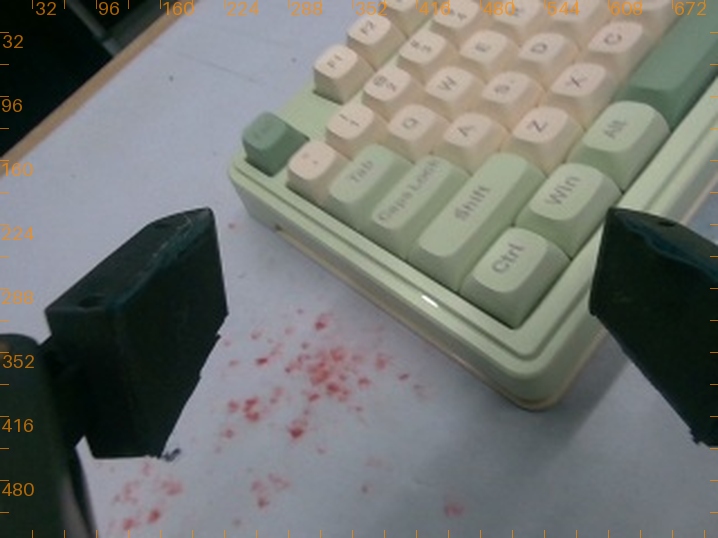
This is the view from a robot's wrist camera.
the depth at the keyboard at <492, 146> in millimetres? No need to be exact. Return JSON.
{"value_mm": 141}

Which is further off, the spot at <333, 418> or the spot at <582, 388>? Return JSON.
{"value": "spot at <333, 418>"}

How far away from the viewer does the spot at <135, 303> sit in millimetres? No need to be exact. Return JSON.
{"value_mm": 73}

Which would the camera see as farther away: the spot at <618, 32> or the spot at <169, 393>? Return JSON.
{"value": "spot at <618, 32>"}

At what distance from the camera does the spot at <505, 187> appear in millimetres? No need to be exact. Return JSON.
{"value_mm": 127}

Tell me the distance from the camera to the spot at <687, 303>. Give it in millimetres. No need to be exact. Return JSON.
{"value_mm": 75}

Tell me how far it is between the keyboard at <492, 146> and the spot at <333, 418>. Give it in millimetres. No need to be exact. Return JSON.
{"value_mm": 93}

